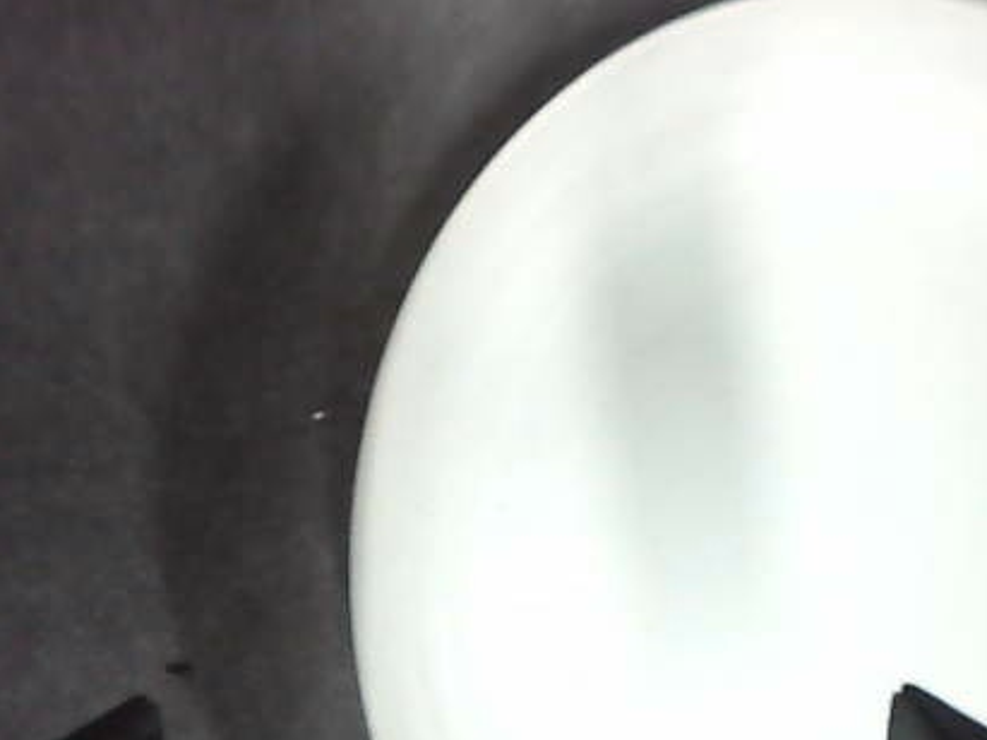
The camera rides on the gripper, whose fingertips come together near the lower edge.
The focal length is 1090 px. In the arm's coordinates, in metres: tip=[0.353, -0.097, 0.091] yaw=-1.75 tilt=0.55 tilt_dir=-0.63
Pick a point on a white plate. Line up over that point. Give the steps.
White plate: at (834, 361)
Going straight down, the gripper lands at: (447, 686)
Error right in the image ≈ 0.079 m
Error up in the image ≈ 0.060 m
Image right, in the arm's axes = (cos(yaw), sin(yaw)) = (cos(-1.75), sin(-1.75)) = (-0.178, -0.984)
Image up, in the arm's axes = (-sin(yaw), cos(yaw)) = (0.984, -0.178)
Move = error right × image right + error up × image up = 0.079 × (-0.178, -0.984) + 0.060 × (0.984, -0.178) = (0.045, -0.088) m
New position = tip + move = (0.353, -0.097) + (0.045, -0.088) = (0.398, -0.185) m
Distance to move = √(0.045² + (-0.088)²) = 0.099 m
Lined up to begin with (within 0.02 m)? 0.099 ≥ 0.02, so no
